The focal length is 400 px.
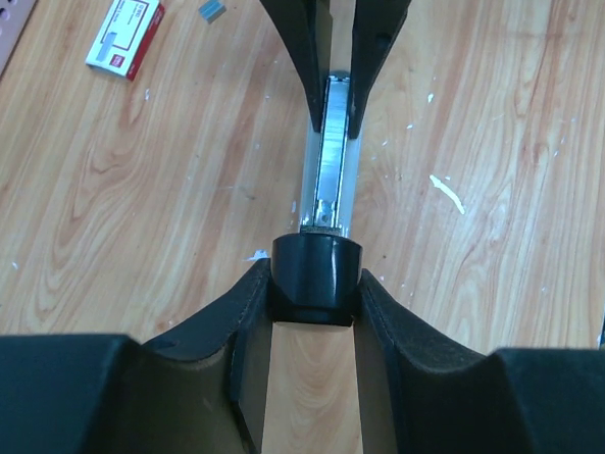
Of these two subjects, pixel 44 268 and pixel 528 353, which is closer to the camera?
pixel 528 353

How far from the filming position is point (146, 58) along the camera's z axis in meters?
0.32

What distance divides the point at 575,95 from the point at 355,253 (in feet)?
0.81

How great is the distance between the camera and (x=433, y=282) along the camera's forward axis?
261 millimetres

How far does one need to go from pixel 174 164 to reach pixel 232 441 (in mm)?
256

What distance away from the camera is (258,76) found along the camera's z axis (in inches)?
12.07

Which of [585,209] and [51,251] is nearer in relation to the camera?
[585,209]

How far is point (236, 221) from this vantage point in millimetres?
289

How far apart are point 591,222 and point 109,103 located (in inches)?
14.32

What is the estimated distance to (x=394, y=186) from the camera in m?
0.28

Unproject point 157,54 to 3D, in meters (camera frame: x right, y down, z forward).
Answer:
(-0.117, -0.140, 0.324)

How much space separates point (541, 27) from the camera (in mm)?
279

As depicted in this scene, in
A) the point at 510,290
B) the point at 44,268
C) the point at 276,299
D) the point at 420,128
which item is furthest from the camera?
the point at 44,268

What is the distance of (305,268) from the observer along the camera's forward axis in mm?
115

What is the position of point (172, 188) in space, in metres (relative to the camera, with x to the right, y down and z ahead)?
(-0.097, -0.029, 0.301)

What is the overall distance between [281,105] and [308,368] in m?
0.19

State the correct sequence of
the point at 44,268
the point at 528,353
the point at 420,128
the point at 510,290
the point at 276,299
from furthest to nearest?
the point at 44,268 → the point at 420,128 → the point at 510,290 → the point at 276,299 → the point at 528,353

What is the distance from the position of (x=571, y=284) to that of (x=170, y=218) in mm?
277

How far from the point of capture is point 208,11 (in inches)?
12.65

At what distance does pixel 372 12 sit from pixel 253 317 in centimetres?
13.1

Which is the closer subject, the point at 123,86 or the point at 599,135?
the point at 599,135

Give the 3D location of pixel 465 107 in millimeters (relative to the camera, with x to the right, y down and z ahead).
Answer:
(116, -85, 277)

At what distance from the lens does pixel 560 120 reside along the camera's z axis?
26.5 centimetres
